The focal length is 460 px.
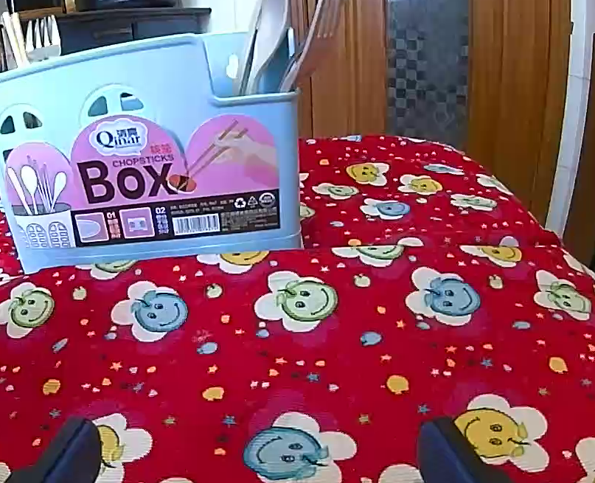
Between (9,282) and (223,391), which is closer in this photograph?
(223,391)

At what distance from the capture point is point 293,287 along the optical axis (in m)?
0.22

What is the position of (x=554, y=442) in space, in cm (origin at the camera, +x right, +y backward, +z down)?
(9.5, -13.3, 6.8)

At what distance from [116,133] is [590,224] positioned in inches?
46.78

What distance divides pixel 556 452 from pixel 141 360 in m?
0.17

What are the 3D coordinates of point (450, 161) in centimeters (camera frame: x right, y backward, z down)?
(15.4, -43.7, -8.4)

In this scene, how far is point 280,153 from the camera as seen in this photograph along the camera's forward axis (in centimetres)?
24.4

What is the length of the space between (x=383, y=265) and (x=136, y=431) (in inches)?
5.79

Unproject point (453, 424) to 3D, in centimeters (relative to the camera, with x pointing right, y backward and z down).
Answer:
(4.0, -10.3, 4.5)

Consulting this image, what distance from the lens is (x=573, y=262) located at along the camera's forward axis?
0.822ft

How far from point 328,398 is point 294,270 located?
82mm

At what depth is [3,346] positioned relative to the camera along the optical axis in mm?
192

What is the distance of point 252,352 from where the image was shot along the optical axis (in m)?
0.19

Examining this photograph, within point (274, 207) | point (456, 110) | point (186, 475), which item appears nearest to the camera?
point (186, 475)

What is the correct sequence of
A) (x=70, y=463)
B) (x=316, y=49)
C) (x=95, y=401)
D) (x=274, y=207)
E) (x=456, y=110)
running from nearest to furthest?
(x=70, y=463), (x=95, y=401), (x=316, y=49), (x=274, y=207), (x=456, y=110)

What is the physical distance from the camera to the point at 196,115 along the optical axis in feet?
0.73

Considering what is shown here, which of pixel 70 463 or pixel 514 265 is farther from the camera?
pixel 514 265

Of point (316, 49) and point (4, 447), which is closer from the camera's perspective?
point (4, 447)

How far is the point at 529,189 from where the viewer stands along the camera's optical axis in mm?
1325

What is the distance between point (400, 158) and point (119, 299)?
306mm

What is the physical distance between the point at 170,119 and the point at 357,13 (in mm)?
1228

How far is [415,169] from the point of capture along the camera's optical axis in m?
0.41

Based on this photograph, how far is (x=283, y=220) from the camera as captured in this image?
0.26 m
